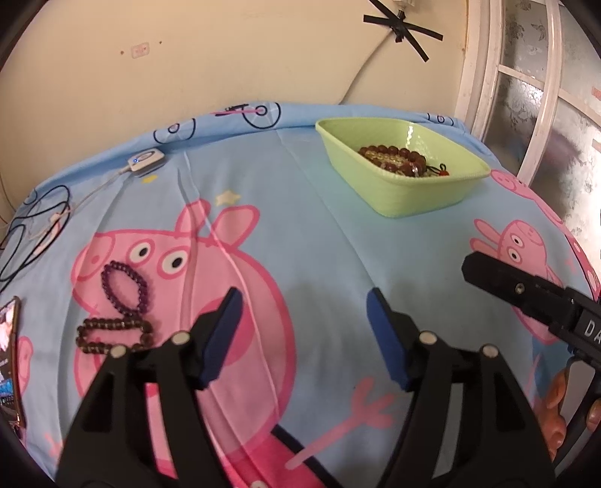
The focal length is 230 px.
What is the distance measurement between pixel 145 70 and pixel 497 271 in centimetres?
51.0

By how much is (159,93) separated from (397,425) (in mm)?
511

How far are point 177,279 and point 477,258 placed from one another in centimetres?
19.7

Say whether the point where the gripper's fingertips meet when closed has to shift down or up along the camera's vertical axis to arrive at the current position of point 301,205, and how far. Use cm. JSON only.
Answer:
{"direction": "up", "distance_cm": 6.6}

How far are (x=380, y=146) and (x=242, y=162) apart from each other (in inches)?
7.48

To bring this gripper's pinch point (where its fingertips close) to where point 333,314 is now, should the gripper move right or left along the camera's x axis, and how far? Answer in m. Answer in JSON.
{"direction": "right", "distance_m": 0.019}

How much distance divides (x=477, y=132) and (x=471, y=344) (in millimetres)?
648

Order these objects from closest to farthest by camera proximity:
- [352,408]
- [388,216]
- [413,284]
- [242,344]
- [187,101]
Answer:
[352,408], [242,344], [413,284], [388,216], [187,101]

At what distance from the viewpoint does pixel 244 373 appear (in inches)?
4.34

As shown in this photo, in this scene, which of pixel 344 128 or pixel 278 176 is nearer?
pixel 278 176

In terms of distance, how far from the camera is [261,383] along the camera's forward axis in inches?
4.21

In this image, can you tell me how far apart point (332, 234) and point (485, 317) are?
144mm

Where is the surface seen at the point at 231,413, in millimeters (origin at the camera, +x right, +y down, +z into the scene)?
(-38, 93, 93)

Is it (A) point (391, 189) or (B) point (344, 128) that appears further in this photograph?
(B) point (344, 128)

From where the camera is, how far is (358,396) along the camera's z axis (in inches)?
3.99

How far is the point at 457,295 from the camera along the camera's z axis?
0.144 m

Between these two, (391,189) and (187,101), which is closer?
(391,189)

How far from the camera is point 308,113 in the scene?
0.375 metres

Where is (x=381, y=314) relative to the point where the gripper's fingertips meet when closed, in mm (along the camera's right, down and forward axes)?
(35, -2, -36)

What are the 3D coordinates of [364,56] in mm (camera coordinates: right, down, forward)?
(122, -365, 345)

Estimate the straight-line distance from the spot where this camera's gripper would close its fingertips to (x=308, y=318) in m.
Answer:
0.016

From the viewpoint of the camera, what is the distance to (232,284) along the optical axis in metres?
0.153

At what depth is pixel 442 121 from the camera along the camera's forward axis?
43.9cm

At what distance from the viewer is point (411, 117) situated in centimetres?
42.6

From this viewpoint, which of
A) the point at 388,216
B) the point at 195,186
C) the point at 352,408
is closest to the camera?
the point at 352,408

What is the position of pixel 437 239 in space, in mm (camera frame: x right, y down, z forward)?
(122, 1, 186)

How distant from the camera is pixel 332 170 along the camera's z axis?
0.269 meters
